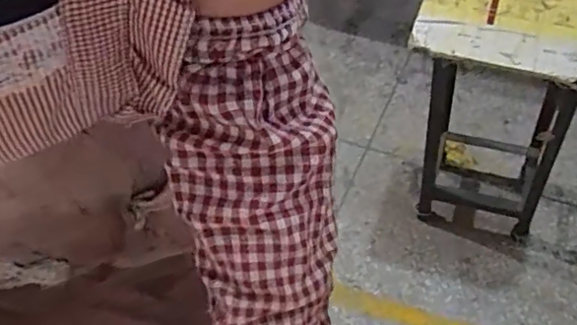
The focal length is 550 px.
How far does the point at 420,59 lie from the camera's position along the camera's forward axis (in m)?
1.652

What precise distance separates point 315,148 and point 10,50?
6.04 inches

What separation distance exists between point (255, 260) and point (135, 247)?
20.9 cm

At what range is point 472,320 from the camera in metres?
1.143

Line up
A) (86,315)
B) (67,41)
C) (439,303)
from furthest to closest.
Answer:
(439,303), (86,315), (67,41)

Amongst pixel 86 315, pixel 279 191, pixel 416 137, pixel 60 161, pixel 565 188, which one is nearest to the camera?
pixel 279 191

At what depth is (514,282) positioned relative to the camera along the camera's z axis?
1.185m

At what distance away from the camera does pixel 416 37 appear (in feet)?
2.860

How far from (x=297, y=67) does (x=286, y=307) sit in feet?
0.464

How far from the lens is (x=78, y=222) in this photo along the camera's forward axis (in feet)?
1.461

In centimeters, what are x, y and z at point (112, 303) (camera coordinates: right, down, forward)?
(-18.4, 15.3, 64.2)

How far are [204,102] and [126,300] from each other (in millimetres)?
413

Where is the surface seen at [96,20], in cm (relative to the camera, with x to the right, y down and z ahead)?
(-7.7, -5.9, 24.8)

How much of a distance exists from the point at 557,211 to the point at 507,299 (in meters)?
0.293

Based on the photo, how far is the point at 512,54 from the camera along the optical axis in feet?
2.737

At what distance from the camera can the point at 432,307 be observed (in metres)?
1.167

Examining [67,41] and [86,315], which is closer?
[67,41]

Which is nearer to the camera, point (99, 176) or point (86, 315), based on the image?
point (99, 176)

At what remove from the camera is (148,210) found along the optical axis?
0.481 meters

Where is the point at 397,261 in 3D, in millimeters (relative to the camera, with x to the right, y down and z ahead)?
(255, 231, 1259)

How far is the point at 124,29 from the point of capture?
0.257 m

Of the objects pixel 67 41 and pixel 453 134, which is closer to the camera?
pixel 67 41

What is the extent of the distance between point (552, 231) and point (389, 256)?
0.409m
